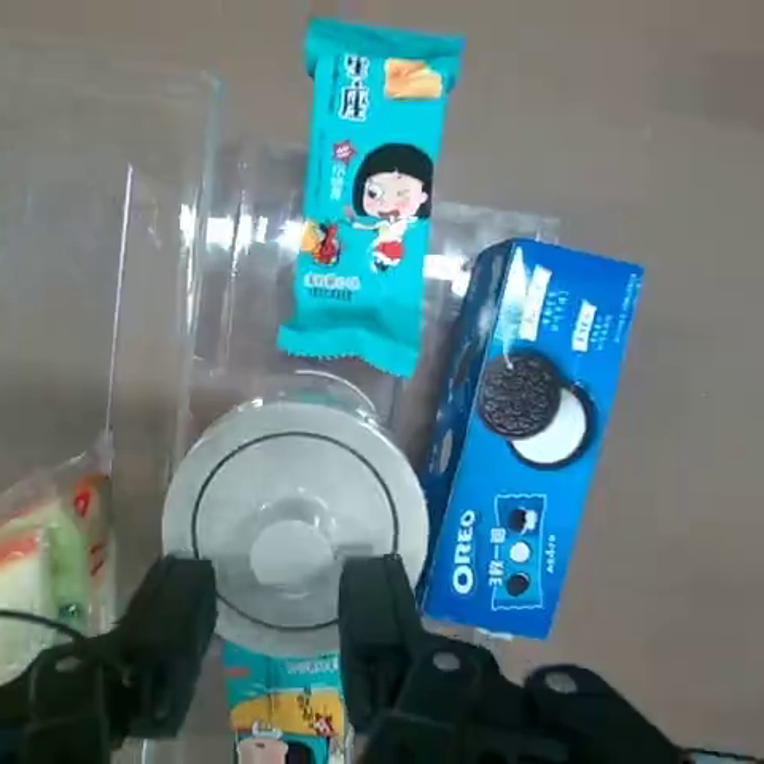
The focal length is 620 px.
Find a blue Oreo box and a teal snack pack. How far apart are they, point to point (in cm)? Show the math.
Blue Oreo box: at (545, 319), depth ~ 26.7 cm
Teal snack pack: at (382, 80), depth ~ 21.7 cm
Gap in the image plane ~ 11.0 cm
Depth gap = 26.7 - 21.7 = 5.0 cm
Total distance = sqrt(gap in the image plane**2 + depth gap**2) = sqrt(11.0**2 + 5.0**2) = 12.1 cm
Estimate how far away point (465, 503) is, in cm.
27.4
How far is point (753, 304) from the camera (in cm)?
35.6
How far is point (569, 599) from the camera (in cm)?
36.8
